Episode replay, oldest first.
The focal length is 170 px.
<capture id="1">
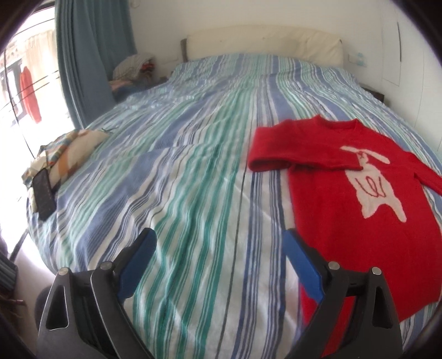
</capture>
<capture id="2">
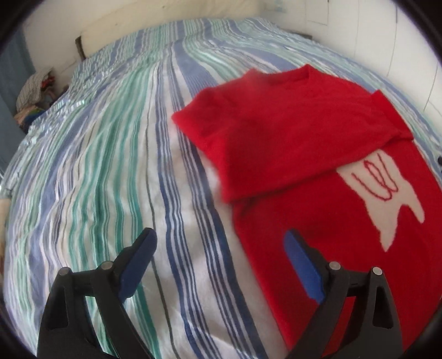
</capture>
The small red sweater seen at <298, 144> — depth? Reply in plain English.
In camera coordinates, the small red sweater seen at <298, 144> has a depth of 16.5cm.
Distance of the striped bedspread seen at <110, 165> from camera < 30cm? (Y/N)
Y
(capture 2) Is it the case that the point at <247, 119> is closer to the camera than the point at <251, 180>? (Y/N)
N
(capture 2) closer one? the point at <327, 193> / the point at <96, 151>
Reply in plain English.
From the camera's viewpoint, the closer of the point at <327, 193> and the point at <96, 151> is the point at <327, 193>.
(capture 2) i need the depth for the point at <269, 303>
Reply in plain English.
From the look of it, the point at <269, 303> is 9.3cm from the camera.
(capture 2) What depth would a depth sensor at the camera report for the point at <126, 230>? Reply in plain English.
The camera sees the point at <126, 230> at a depth of 13.5cm.
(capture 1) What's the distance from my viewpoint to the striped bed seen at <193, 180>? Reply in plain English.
The z-distance from the camera to the striped bed seen at <193, 180> is 28.7cm.
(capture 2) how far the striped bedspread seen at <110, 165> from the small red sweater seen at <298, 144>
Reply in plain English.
The vector from the striped bedspread seen at <110, 165> to the small red sweater seen at <298, 144> has a length of 22.4cm.
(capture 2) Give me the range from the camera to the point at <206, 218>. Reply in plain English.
The distance between the lens and the point at <206, 218> is 13.7cm.
